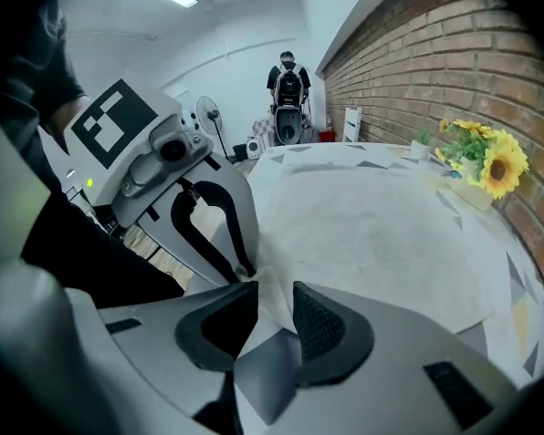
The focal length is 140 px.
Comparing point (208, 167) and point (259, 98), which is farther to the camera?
point (259, 98)

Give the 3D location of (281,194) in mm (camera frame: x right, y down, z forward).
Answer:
(17, -40, 237)

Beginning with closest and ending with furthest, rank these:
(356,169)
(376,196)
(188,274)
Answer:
(376,196) < (356,169) < (188,274)

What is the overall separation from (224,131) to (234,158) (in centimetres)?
60.9

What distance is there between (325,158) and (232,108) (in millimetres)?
2878

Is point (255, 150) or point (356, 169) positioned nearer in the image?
point (356, 169)

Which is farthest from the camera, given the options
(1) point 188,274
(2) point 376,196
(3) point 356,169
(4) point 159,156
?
(1) point 188,274

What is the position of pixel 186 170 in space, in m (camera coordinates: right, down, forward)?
(-0.071, -0.039, 0.103)

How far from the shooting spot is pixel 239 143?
2682 mm

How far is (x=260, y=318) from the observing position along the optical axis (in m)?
0.103

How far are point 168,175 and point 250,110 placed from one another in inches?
115.16

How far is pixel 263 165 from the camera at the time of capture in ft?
1.193

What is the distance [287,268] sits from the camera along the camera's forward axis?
0.135 metres

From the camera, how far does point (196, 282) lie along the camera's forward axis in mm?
140

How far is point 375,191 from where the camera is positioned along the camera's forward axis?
0.655 feet

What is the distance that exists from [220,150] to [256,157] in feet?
2.906

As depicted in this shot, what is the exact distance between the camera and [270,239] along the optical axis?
0.551 feet

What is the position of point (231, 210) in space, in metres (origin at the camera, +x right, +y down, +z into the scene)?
(-0.035, -0.006, 0.117)

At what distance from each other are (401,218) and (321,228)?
118 mm

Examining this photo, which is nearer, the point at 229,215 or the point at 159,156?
the point at 159,156

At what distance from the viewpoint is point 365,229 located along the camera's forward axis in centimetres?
14.9

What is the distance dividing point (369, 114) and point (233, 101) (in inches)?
99.59

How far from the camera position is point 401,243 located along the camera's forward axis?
0.122 meters
